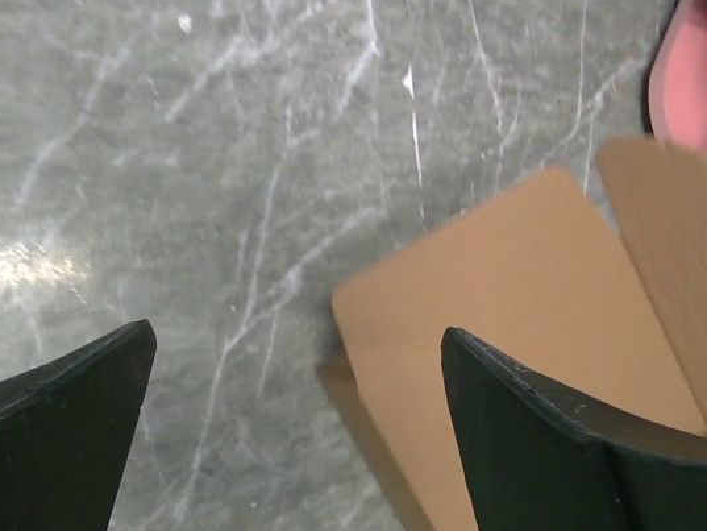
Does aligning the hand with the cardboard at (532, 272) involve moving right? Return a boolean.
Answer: True
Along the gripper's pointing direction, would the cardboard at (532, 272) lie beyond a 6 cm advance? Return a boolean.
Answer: True
